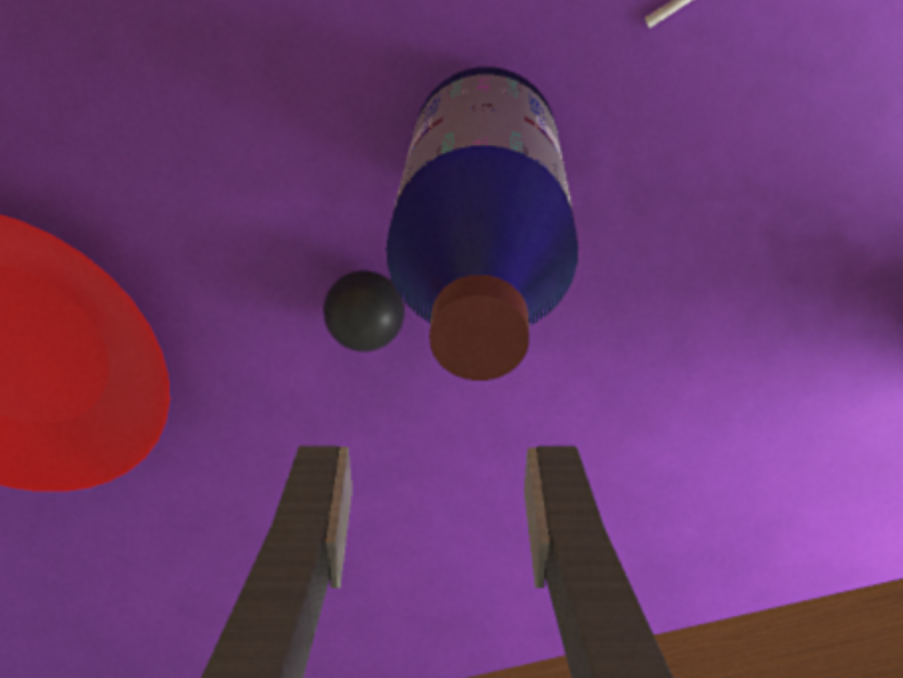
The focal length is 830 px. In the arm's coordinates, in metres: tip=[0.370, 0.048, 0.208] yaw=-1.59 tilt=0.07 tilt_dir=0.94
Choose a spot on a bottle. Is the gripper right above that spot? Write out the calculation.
Bottle: at (483, 222)
Going straight down, the gripper lands at: (458, 234)
Gap right in the picture ~ 0.008 m
Gap up in the picture ~ 0.003 m
Picture right, in the arm's axes = (cos(yaw), sin(yaw)) = (cos(-1.59), sin(-1.59)) = (-0.019, -1.000)
Picture up, in the arm's axes = (-sin(yaw), cos(yaw)) = (1.000, -0.019)
Move = gap right * picture right + gap up * picture up = 0.008 * (-0.019, -1.000) + 0.003 * (1.000, -0.019) = (0.003, -0.008) m
Goal = tip + move = (0.370, 0.048) + (0.003, -0.008) = (0.373, 0.040) m
Length of the move = sqrt(0.003**2 + (-0.008)**2) = 0.009 m
Lined up (within 0.02 m)? 0.009 < 0.02, so yes
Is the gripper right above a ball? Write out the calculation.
Ball: at (363, 312)
Going straight down, the gripper lands at: (458, 234)
Gap right in the picture ~ -0.049 m
Gap up in the picture ~ -0.095 m
Picture right, in the arm's axes = (cos(yaw), sin(yaw)) = (cos(-1.59), sin(-1.59)) = (-0.019, -1.000)
Picture up, in the arm's axes = (-sin(yaw), cos(yaw)) = (1.000, -0.019)
Move = gap right * picture right + gap up * picture up = -0.049 * (-0.019, -1.000) + (-0.095) * (1.000, -0.019) = (-0.094, 0.051) m
Goal = tip + move = (0.370, 0.048) + (-0.094, 0.051) = (0.276, 0.099) m
Length of the move = sqrt((-0.094)**2 + 0.051**2) = 0.107 m
Lined up (within 0.02 m)? 0.107 >= 0.02, so no
